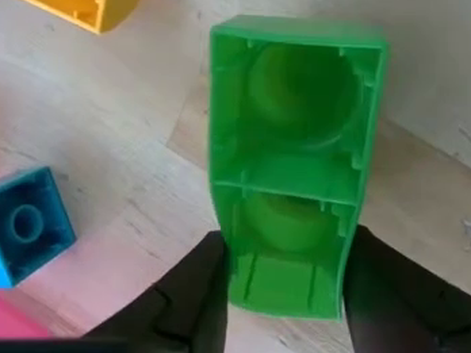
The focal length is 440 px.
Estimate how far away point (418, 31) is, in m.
0.107
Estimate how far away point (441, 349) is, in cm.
5.9
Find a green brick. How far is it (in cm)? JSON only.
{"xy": [293, 160], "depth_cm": 9.4}
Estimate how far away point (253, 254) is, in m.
0.101
